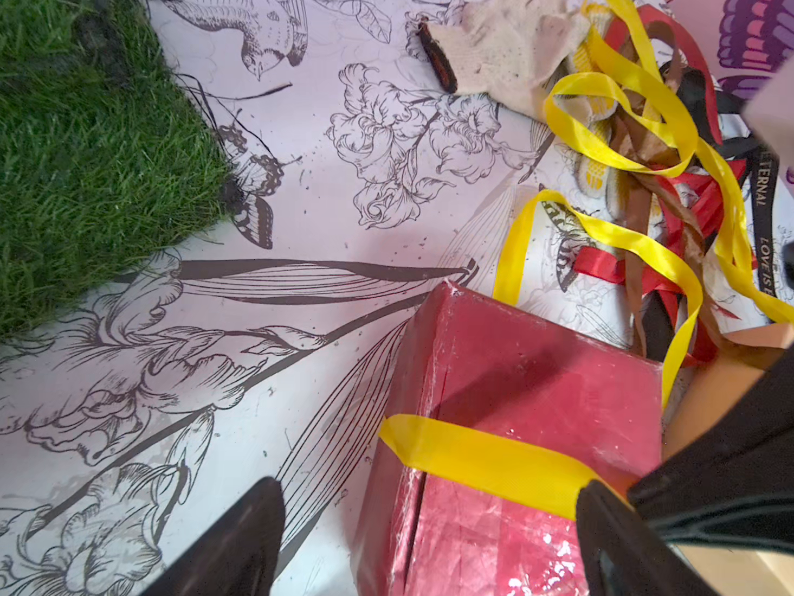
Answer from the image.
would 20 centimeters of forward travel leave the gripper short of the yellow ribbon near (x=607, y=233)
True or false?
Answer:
True.
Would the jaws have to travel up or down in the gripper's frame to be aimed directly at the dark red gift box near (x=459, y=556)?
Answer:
In the gripper frame, pointing straight at the dark red gift box near (x=459, y=556) requires the gripper to move down.
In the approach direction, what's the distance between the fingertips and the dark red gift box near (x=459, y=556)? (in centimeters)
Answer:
Roughly 2.3 centimeters ahead of the tips.
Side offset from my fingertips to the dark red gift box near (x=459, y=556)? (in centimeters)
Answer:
Around 1.1 centimeters to the right.
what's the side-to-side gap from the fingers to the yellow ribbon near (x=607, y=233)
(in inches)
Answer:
For the yellow ribbon near (x=607, y=233): 6.0 inches to the right.
